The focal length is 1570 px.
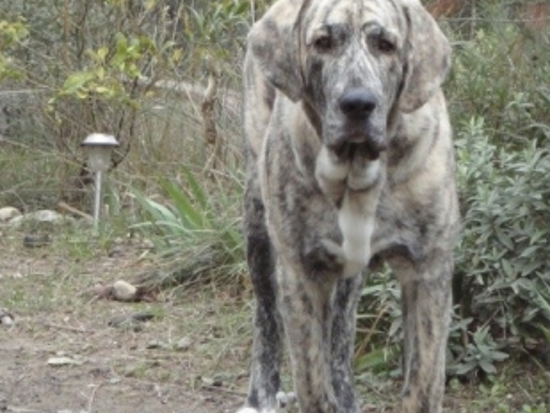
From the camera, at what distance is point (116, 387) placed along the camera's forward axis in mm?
5467

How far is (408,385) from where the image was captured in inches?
166

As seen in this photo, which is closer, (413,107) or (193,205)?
(413,107)

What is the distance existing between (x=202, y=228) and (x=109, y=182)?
137 cm

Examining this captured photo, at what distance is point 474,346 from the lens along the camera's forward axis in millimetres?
5258

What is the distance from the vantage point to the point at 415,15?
159 inches

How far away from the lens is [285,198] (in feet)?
14.0

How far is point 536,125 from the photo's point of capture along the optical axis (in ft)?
18.2

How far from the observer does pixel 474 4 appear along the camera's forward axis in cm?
709

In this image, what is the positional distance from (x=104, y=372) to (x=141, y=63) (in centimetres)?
279

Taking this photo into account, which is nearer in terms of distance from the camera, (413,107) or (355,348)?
(413,107)

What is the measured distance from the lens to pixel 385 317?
558cm

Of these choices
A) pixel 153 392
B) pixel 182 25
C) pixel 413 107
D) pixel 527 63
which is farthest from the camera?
pixel 182 25

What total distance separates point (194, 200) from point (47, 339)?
134 cm

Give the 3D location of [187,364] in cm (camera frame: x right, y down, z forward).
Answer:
(-32, 58, 576)

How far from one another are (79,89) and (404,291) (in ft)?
12.0

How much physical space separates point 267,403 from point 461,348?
75 cm

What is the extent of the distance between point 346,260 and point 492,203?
1312mm

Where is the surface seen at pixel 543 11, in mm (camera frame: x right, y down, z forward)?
(1105, -802, 6504)

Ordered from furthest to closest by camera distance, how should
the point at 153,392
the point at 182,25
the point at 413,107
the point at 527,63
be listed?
the point at 182,25, the point at 527,63, the point at 153,392, the point at 413,107

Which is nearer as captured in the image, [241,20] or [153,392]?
[153,392]

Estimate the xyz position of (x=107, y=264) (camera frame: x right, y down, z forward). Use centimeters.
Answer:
(-76, 26, 716)

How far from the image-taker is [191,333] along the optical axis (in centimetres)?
610
